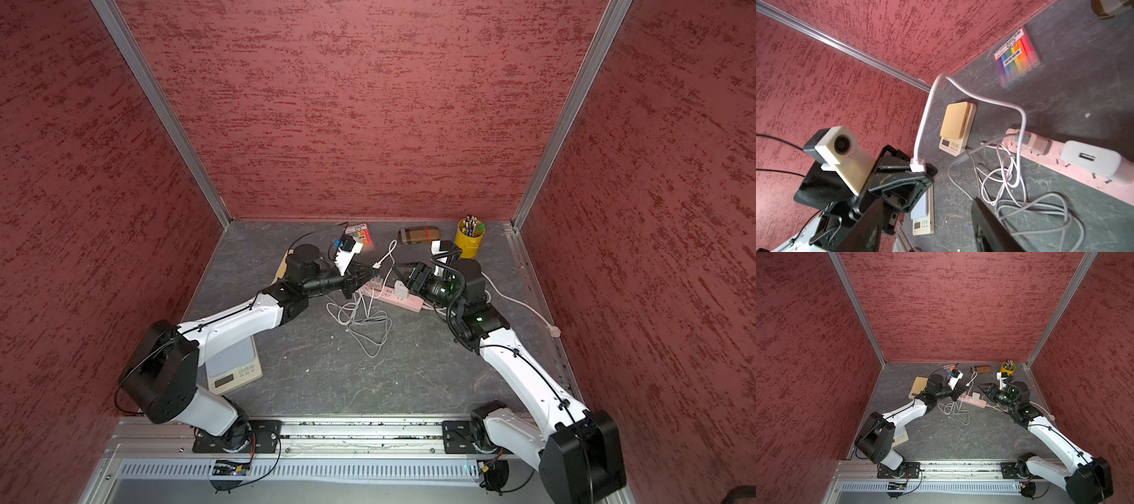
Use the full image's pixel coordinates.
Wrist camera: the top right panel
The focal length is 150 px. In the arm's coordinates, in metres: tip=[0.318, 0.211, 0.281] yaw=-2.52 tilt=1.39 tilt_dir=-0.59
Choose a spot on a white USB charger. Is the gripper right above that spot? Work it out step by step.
White USB charger: at (1089, 161)
Going straight down, the gripper lands at: (1106, 236)
Error right in the image ≈ 0.049 m (as if seen from straight overhead; perspective puts the point's pixel left of the landing spot)
Error up in the image ≈ 0.057 m
Image right, in the arm's axes = (cos(yaw), sin(yaw)) = (cos(-2.52), sin(-2.52)) = (-0.813, -0.582)
Image up, in the arm's axes = (-sin(yaw), cos(yaw)) = (0.582, -0.813)
Move = error right × image right + error up × image up = 0.049 × (-0.813, -0.582) + 0.057 × (0.582, -0.813) = (-0.007, -0.075) m
New position = tip + move = (0.318, 0.211) + (-0.007, -0.075) = (0.311, 0.136) m
Length of the move = √((-0.007)² + (-0.075)²) = 0.075 m
Lined up (within 0.02 m)? 0.075 ≥ 0.02, so no
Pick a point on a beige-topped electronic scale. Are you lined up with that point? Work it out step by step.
Beige-topped electronic scale: at (955, 127)
Going straight down, the gripper lands at: (1106, 236)
Error right in the image ≈ -0.195 m
Error up in the image ≈ 0.297 m
Image right, in the arm's axes = (cos(yaw), sin(yaw)) = (cos(-2.52), sin(-2.52)) = (-0.813, -0.582)
Image up, in the arm's axes = (-sin(yaw), cos(yaw)) = (0.582, -0.813)
Move = error right × image right + error up × image up = -0.195 × (-0.813, -0.582) + 0.297 × (0.582, -0.813) = (0.331, -0.128) m
New position = tip + move = (0.318, 0.211) + (0.331, -0.128) = (0.649, 0.083) m
Length of the move = √(0.331² + (-0.128)²) = 0.355 m
Lined up (within 0.02 m)? 0.355 ≥ 0.02, so no
